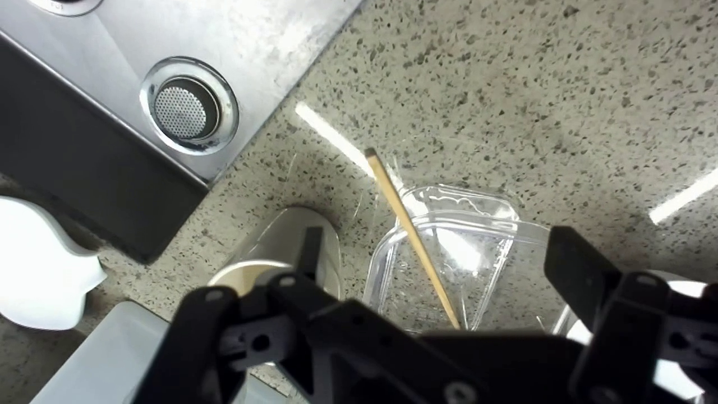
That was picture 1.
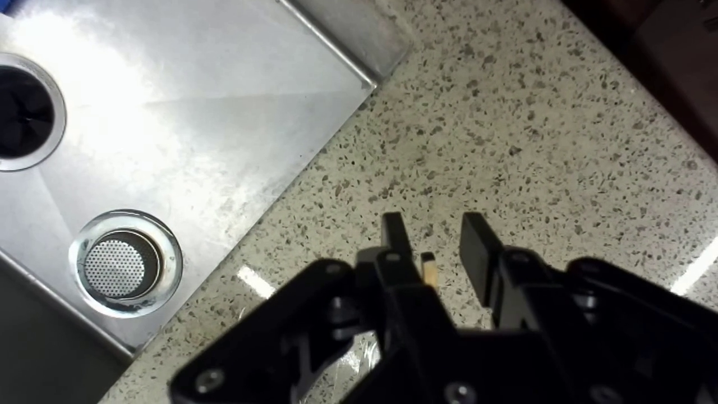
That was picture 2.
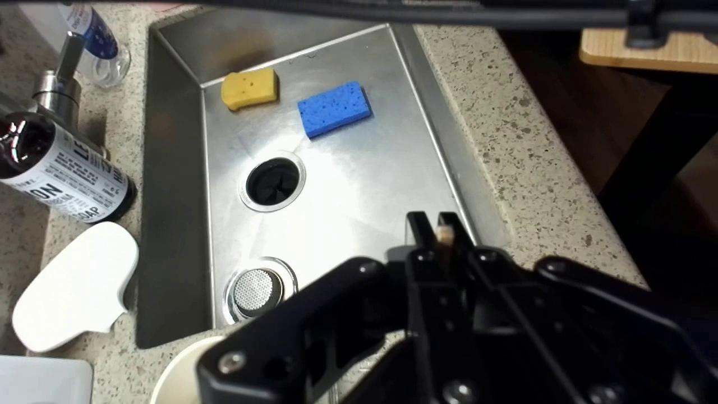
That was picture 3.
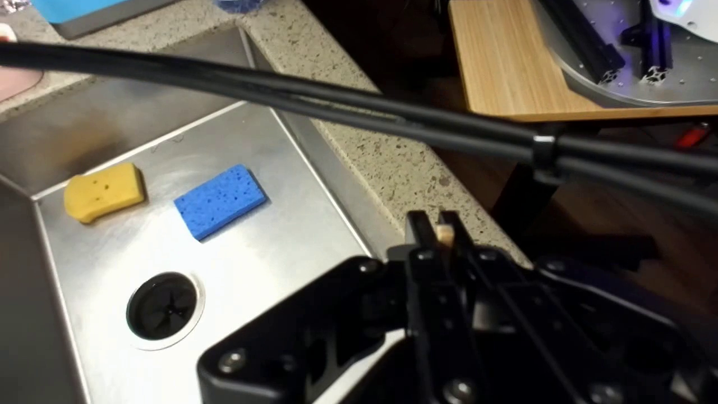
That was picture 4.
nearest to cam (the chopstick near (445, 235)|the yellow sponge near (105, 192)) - the chopstick
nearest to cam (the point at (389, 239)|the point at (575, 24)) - the point at (389, 239)
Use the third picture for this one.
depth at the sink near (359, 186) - 63.0cm
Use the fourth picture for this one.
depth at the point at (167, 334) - 52.3cm
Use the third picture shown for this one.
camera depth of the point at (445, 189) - 59.4cm
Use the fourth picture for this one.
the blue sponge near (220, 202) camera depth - 58.3cm
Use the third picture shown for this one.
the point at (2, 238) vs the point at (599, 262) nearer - the point at (599, 262)
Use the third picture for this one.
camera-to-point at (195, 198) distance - 63.3cm
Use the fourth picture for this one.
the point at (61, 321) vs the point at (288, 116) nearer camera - the point at (61, 321)
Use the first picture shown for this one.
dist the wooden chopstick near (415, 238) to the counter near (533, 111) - 13.0cm
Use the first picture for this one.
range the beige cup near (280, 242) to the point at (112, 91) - 33.1cm
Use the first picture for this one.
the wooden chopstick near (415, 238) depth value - 23.3cm
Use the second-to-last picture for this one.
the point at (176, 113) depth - 65.8cm
